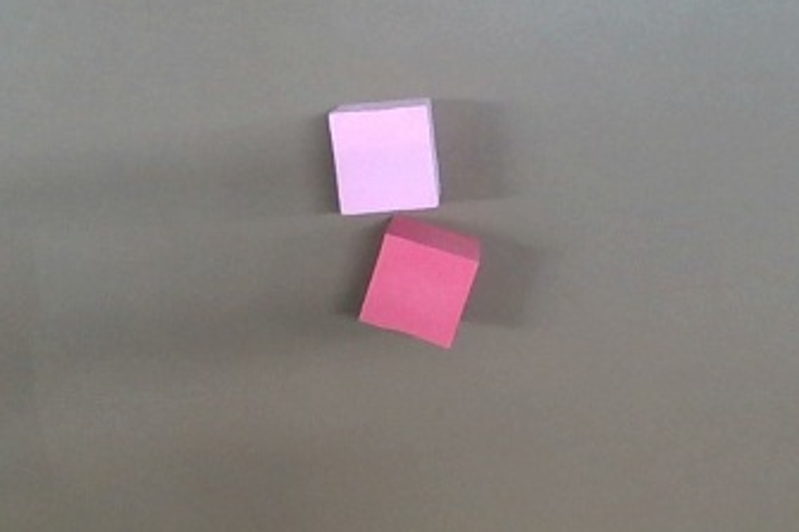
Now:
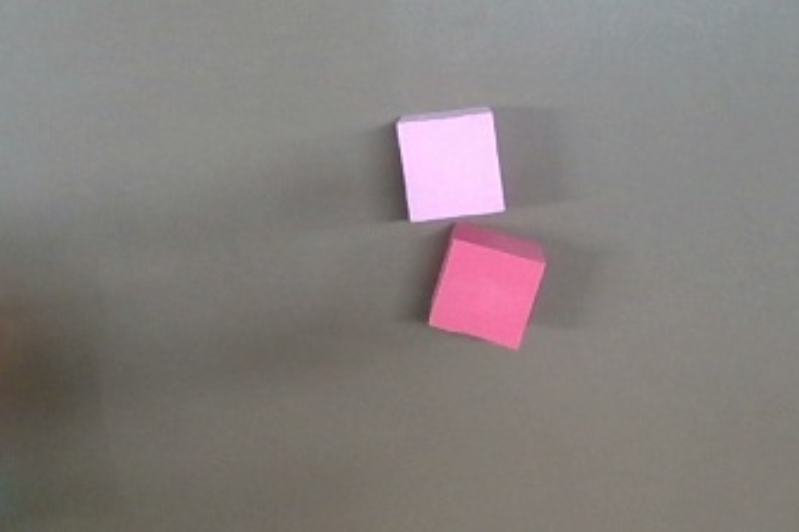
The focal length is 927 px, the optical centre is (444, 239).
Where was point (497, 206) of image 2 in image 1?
[431, 201]
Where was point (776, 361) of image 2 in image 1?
[718, 368]
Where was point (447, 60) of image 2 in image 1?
[387, 49]
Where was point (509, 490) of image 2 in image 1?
[444, 488]
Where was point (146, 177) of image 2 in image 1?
[80, 159]
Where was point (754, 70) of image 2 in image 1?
[704, 69]
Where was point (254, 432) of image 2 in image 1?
[187, 421]
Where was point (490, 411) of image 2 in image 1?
[426, 408]
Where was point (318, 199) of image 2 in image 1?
[254, 187]
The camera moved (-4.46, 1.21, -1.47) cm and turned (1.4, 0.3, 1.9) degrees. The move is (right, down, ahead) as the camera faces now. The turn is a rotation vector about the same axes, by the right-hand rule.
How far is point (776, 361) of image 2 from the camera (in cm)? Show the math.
Match in image 1: (718, 368)
Lens distortion: small
Without the rotation = (718, 368) rotated by (-1.4, -0.3, -1.9) degrees = (718, 382)
Parallax in x = 718 - 776 = -58 px
Pixels from centre = 718 - 444 = 274 px
Depth = (focal length × move right - pixels from centre × move ahead) / parallax = (927 × (-4.46) - 274 × (-1.47)) / (-58) = (-4134.42 - (-402.78)) / (-58) = -3731.64 / (-58) = 64.3 cm
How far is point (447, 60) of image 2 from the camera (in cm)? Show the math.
Match in image 1: (387, 49)
Lens distortion: small
Without the rotation = (387, 49) rotated by (-1.4, -0.3, -1.9) degrees = (377, 74)
Parallax in x = 377 - 447 = -70 px
Pixels from centre = 377 - 444 = -67 px
Depth = (focal length × move right - pixels from centre × move ahead) / parallax = (927 × (-4.46) - (-67) × (-1.47)) / (-70) = (-4134.42 - 98.49) / (-70) = -4232.91 / (-70) = 60.5 cm
